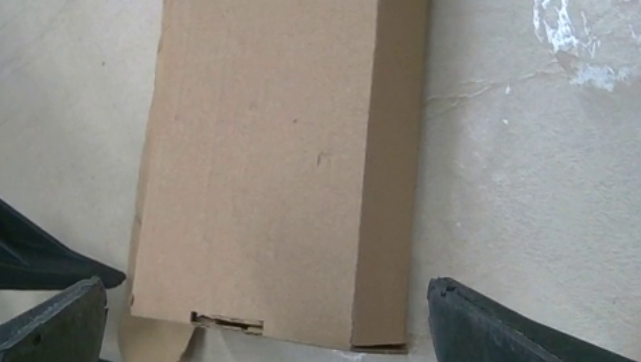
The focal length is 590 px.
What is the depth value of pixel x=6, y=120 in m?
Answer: 0.364 meters
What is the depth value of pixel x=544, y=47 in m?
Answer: 0.215 meters
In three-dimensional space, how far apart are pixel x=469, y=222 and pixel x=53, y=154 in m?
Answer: 0.244 meters
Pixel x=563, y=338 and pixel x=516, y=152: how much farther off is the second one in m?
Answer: 0.109 meters
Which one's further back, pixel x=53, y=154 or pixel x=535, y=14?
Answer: pixel x=53, y=154
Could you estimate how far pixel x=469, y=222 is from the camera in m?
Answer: 0.215 meters
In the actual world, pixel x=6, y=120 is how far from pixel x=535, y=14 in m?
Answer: 0.318 meters
